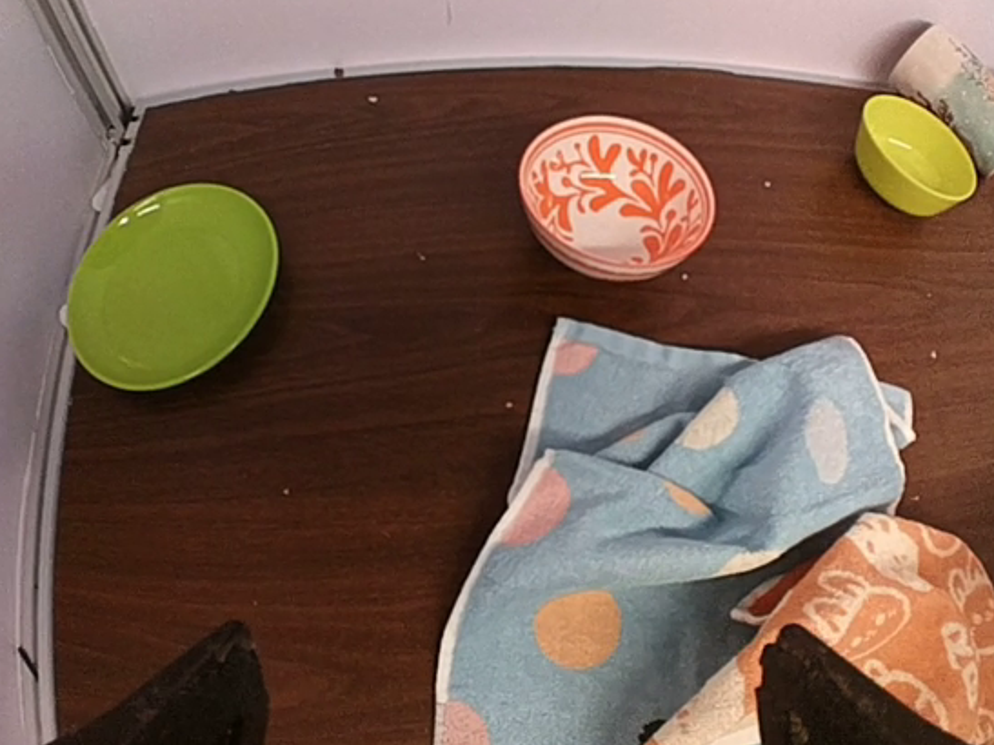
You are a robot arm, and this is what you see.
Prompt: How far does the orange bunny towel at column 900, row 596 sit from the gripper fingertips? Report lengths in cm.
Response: 23.7 centimetres

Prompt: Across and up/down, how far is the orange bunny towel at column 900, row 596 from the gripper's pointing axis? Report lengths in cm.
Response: Right 18.2 centimetres, down 11.3 centimetres

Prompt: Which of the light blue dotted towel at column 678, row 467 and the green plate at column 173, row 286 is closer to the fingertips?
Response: The light blue dotted towel

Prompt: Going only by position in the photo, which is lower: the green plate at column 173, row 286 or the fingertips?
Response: The fingertips

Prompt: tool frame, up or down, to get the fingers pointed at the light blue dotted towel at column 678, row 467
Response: Down

